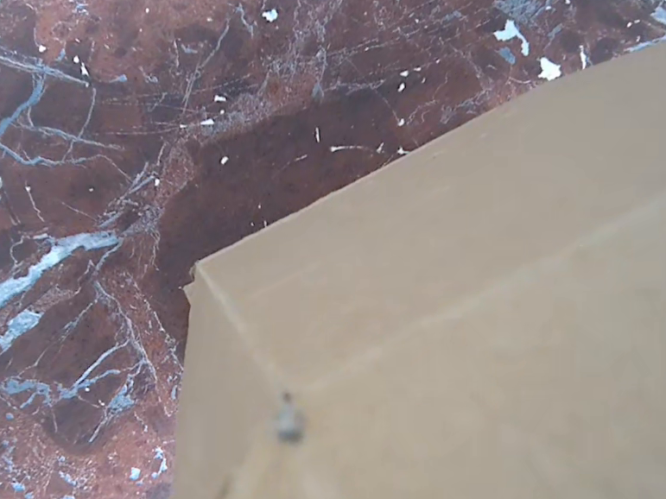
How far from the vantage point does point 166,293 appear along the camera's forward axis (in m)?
0.244

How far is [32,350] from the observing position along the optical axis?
0.229 metres

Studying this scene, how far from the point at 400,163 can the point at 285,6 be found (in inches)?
3.33

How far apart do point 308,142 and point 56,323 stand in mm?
132

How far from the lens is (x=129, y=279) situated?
0.242 metres

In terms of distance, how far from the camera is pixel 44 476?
0.731 ft

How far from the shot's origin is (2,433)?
0.728 feet

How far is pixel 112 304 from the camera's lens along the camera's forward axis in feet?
0.783

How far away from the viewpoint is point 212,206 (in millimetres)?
253

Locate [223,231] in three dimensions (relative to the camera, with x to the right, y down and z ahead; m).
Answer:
(-0.049, -0.006, 0.253)

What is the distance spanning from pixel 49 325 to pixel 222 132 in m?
0.109

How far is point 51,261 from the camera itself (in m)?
0.237

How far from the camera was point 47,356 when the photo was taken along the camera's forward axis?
23.0 cm

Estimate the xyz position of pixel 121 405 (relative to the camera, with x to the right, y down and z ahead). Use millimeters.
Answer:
(-91, 62, 233)

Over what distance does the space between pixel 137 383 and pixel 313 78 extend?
14.7 centimetres

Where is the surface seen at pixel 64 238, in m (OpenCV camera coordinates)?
(-0.117, -0.004, 0.239)
